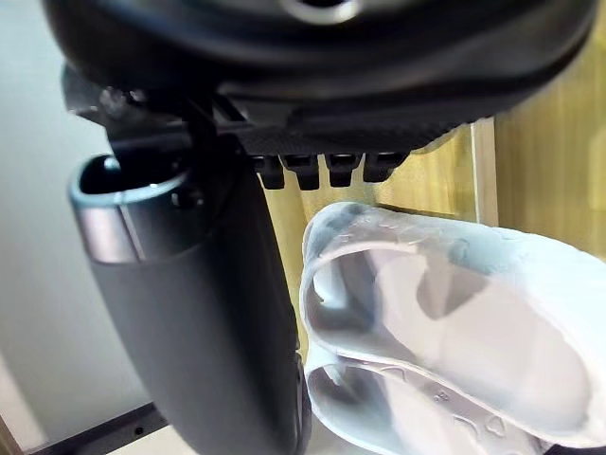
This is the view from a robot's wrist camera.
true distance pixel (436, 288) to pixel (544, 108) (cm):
8.3
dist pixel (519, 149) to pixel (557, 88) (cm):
2.5
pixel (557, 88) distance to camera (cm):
10.6
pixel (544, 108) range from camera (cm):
11.0
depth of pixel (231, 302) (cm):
5.9
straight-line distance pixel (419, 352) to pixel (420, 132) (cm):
11.6
